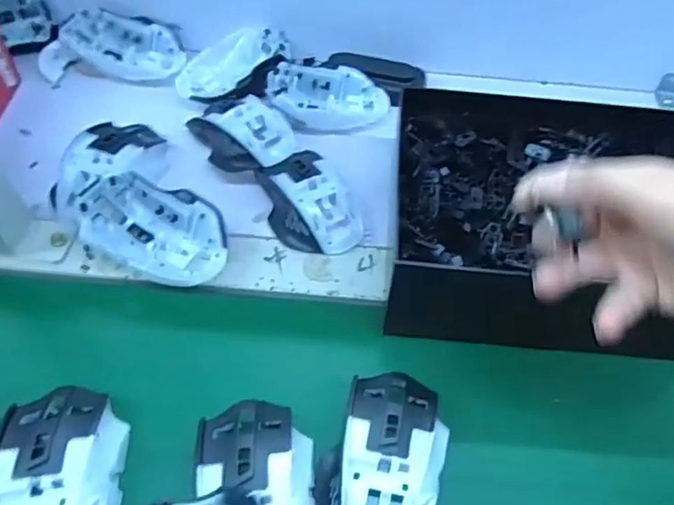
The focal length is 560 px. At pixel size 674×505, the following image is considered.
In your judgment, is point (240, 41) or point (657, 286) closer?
point (657, 286)

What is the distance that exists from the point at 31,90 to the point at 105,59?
74 millimetres

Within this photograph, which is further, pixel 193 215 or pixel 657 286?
pixel 193 215

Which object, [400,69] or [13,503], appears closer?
[13,503]

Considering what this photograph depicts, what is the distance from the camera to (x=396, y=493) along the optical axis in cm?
31.3

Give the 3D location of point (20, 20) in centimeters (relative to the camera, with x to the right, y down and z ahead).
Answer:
(-31.6, -23.3, 58.3)

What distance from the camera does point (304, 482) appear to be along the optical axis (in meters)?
0.319

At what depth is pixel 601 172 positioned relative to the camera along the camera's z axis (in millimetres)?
254

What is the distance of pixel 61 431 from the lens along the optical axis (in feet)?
1.087

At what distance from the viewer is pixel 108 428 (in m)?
0.346

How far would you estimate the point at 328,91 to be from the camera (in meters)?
0.543

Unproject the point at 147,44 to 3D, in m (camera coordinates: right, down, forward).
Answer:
(-0.190, -0.210, 0.580)

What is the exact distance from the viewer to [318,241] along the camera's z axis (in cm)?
43.9

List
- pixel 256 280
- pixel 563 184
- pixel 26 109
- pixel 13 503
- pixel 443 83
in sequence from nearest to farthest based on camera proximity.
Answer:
pixel 563 184 < pixel 13 503 < pixel 256 280 < pixel 26 109 < pixel 443 83

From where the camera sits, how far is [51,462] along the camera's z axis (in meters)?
0.315

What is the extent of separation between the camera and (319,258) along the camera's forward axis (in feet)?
1.454

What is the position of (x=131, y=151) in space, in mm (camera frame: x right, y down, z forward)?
(-167, -83, 469)

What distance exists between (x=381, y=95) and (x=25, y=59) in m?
0.353

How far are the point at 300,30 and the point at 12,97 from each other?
0.975 ft

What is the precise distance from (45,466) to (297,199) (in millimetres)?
241

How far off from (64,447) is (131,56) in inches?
15.79

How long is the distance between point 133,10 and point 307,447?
473 mm

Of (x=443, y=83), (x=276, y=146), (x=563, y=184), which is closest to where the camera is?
(x=563, y=184)
